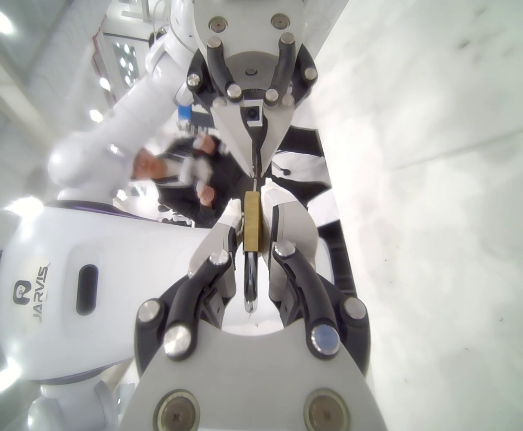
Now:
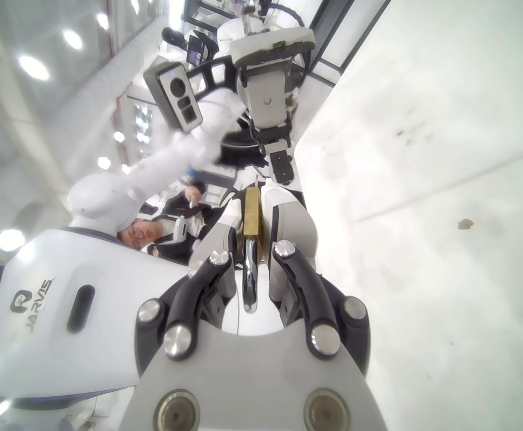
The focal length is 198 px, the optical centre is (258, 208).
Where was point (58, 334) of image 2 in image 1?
[68, 317]
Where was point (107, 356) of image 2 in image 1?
[125, 329]
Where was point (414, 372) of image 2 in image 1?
[449, 343]
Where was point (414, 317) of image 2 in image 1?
[457, 288]
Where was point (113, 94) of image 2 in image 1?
[88, 34]
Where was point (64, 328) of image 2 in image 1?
[74, 311]
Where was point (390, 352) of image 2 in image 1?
[421, 319]
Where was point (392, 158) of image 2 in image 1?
[450, 82]
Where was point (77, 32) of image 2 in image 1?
out of view
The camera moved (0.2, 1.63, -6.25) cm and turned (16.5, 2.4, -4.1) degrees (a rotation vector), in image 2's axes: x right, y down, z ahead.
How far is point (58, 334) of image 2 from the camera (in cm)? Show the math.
In image 1: (68, 317)
Lens distortion: too large to triangulate
Depth ≈ 24.7 cm
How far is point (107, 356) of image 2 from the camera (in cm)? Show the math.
In image 1: (125, 329)
Lens distortion: too large to triangulate
Depth ≈ 27.4 cm
